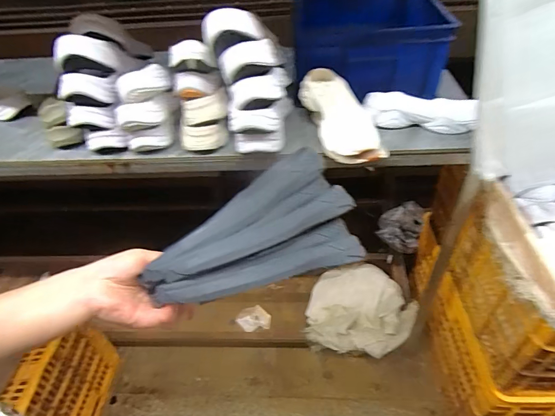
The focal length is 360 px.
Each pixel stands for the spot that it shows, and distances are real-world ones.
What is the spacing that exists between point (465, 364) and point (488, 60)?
885 mm

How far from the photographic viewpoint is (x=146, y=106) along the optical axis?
0.73 meters

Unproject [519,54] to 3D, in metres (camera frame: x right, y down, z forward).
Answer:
(0.336, -0.213, 0.504)

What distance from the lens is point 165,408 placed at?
1.30 m

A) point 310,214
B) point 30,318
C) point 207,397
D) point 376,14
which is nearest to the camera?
point 30,318

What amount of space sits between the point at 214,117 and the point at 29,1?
2.13 meters

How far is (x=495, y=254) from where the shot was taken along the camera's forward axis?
814mm

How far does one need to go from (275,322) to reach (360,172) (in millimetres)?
754

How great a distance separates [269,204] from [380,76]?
52.5 cm

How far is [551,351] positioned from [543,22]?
0.63 meters

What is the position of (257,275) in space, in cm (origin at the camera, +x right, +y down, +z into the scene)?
(-2.1, 7.0, 37.5)

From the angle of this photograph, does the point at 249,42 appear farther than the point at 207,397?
No

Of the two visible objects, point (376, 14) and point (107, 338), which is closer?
point (376, 14)

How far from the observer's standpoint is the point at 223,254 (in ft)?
1.18

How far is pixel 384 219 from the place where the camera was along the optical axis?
153.0 cm

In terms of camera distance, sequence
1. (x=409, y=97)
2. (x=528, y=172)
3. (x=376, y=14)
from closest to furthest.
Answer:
(x=528, y=172), (x=409, y=97), (x=376, y=14)

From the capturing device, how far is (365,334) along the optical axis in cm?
129.4

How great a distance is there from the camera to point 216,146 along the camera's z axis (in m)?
0.76

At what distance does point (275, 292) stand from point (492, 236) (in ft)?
3.28

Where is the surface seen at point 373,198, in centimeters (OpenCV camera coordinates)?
(43.4, -4.3, 164.1)

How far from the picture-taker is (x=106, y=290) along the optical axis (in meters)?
0.37

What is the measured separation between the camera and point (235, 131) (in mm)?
695

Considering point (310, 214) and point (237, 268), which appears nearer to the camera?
point (237, 268)
